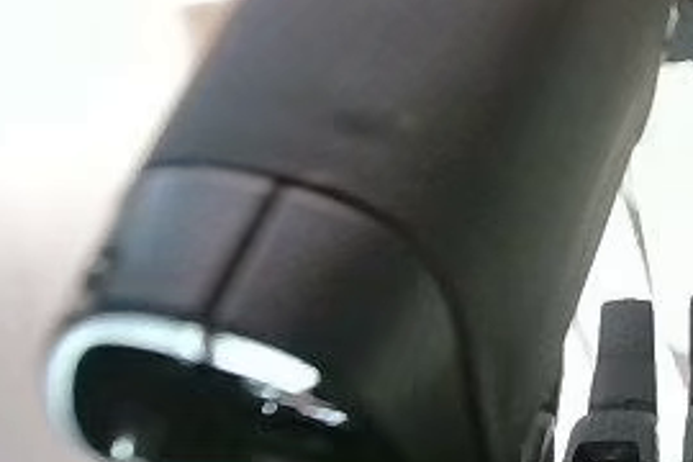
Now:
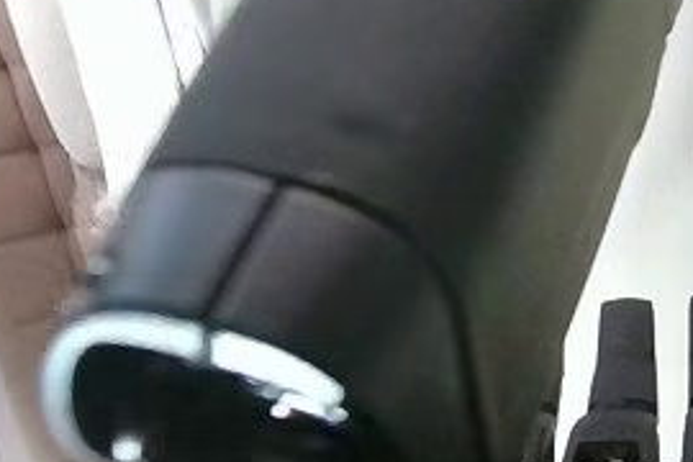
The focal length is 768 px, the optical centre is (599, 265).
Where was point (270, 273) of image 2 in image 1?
on the gripper
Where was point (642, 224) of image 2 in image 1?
out of view
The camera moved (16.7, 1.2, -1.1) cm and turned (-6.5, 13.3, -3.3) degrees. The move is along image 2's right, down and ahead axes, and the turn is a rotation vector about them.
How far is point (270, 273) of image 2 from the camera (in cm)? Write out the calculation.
Match in image 1: it moves with the camera, so can't triangulate
Estimated depth ≈ 4.9 cm
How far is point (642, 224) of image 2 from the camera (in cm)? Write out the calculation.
Match in image 1: out of view, so can't triangulate
Estimated depth ≈ 36.6 cm
